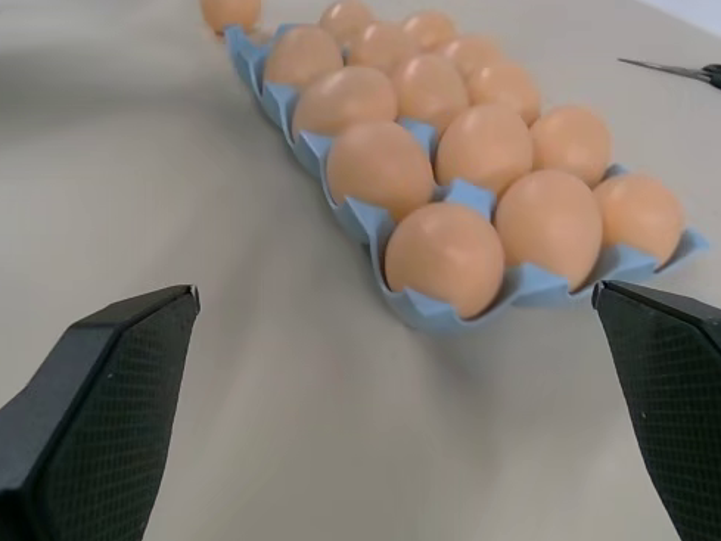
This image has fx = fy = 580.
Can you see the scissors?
Yes

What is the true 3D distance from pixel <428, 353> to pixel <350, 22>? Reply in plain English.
Just about 21 cm.

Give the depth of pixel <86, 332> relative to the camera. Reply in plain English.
Somewhere near 7 cm.

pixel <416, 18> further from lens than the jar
I can't find the jar in this picture.

